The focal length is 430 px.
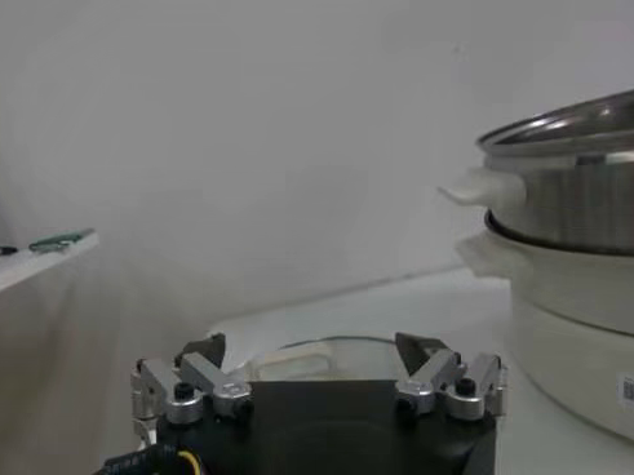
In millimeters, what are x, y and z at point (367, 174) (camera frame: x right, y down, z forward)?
(77, -98, 672)

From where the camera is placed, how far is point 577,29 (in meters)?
0.611

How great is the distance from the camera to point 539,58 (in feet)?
2.043

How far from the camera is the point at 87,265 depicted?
2.382 feet

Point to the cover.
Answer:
(318, 346)

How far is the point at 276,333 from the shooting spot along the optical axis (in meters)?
0.620

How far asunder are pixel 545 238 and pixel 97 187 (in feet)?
2.177

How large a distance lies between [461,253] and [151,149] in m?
0.519

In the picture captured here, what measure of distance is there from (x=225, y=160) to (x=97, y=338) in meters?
0.415

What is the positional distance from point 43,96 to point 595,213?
0.764m

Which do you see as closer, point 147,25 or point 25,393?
point 147,25

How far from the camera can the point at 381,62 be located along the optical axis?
0.633 metres

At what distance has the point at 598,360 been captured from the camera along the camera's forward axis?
0.977 feet

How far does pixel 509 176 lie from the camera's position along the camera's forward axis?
313mm

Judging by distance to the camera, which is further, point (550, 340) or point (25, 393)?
point (25, 393)

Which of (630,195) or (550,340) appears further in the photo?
(550,340)

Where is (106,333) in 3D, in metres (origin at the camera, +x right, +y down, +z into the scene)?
(-0.390, 0.178, 0.755)

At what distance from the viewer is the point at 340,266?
0.709 metres
